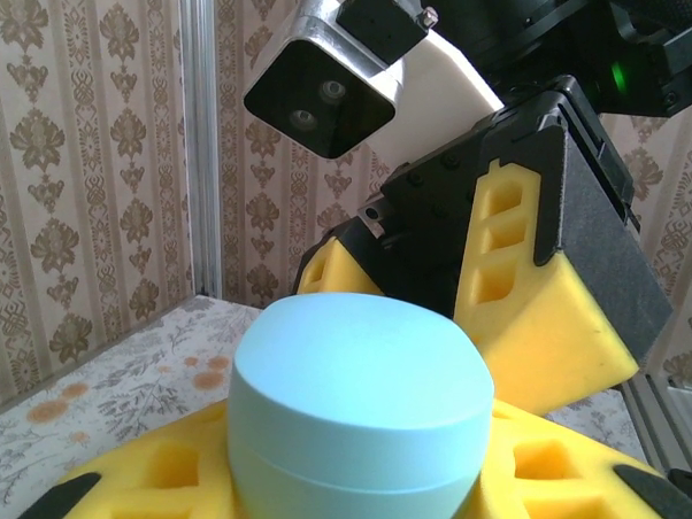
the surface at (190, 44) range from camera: 0.727 m
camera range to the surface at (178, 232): 0.807 m
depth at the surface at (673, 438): 0.542 m
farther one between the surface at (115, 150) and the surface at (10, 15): The surface at (115, 150)
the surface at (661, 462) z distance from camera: 0.504 m
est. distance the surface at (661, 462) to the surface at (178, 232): 0.778 m
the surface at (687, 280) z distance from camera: 0.612 m
